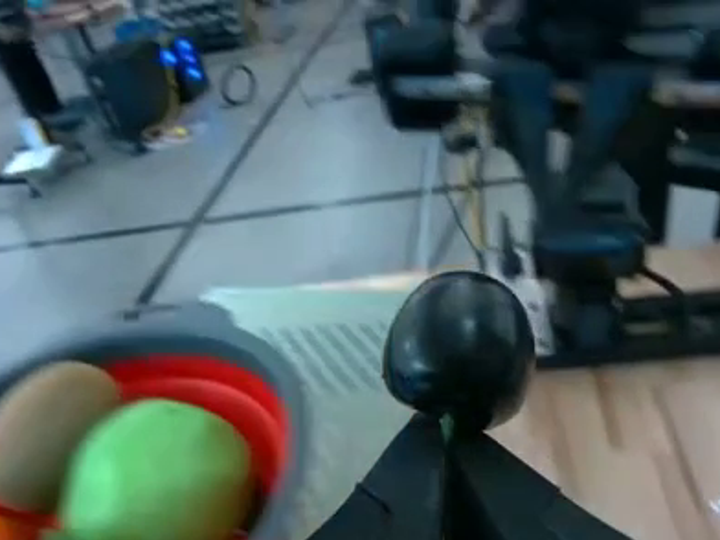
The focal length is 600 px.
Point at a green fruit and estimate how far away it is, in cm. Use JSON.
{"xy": [157, 482], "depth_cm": 22.9}
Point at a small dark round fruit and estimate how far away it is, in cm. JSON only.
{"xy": [458, 349], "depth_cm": 9.3}
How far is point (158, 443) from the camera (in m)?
0.240
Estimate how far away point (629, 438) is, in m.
0.457
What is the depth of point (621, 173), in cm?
44.9
